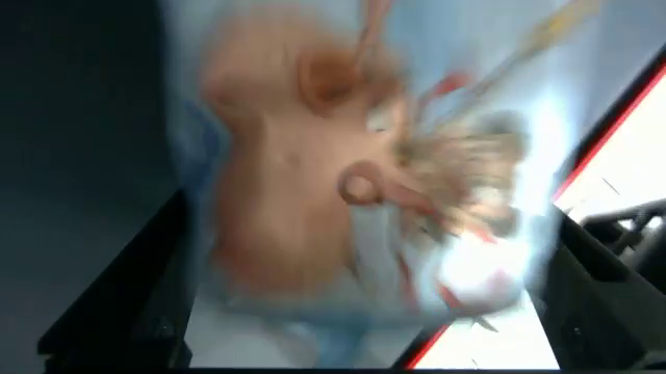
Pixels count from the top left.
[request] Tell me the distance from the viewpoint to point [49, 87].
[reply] 13.7 centimetres.
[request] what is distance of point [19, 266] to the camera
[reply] 15.2 centimetres.
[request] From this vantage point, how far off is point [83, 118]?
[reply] 14.2 centimetres.
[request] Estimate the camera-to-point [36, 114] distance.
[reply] 13.8 centimetres.
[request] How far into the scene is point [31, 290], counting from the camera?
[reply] 15.5 centimetres.
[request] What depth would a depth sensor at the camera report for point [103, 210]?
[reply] 15.3 centimetres.
